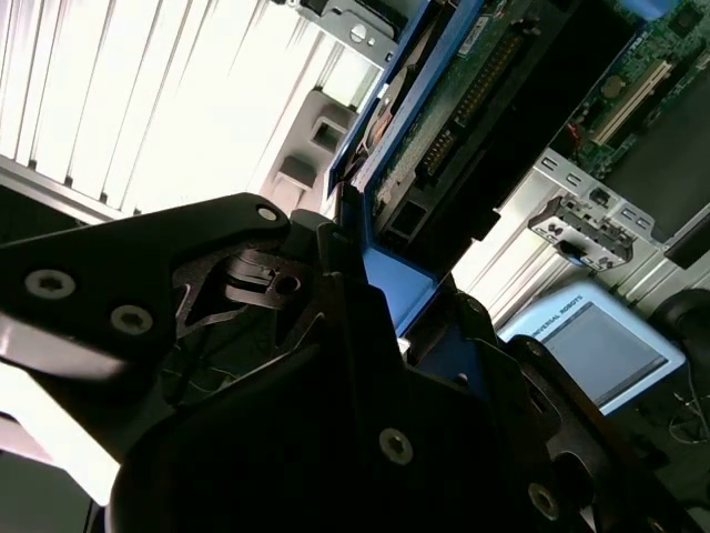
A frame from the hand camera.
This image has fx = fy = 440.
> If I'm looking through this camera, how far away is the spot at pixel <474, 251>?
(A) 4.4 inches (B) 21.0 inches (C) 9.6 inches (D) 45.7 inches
(B)
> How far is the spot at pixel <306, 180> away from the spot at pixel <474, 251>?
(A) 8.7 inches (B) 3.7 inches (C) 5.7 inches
(A)
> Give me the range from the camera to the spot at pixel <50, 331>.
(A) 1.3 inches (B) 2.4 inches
(B)
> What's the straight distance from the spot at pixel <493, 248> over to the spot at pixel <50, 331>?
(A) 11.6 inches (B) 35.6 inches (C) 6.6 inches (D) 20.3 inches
(D)
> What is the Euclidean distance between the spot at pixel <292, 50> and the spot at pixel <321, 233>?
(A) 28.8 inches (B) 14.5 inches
(B)
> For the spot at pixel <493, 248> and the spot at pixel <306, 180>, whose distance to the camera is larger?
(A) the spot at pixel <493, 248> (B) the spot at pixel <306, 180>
(A)
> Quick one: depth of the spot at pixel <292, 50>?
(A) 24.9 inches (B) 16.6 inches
(B)
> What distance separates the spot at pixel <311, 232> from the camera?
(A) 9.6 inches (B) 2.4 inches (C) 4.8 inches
(C)
